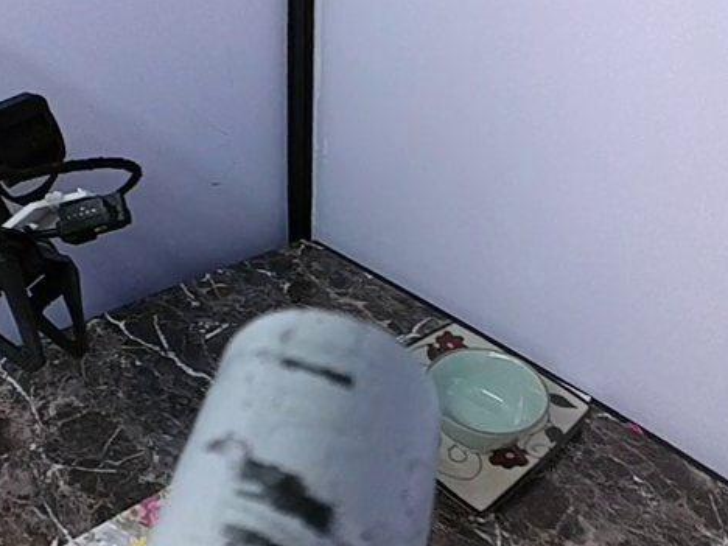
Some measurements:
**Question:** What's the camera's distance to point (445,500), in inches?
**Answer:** It's roughly 17.4 in from the lens.

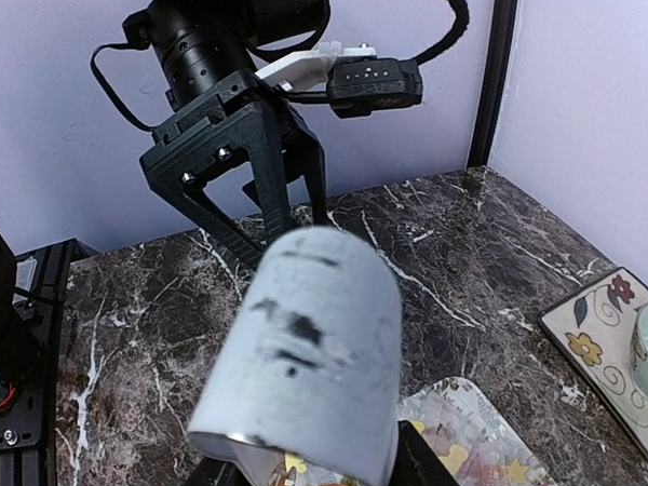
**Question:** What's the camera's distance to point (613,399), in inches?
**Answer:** It's roughly 10.0 in from the lens.

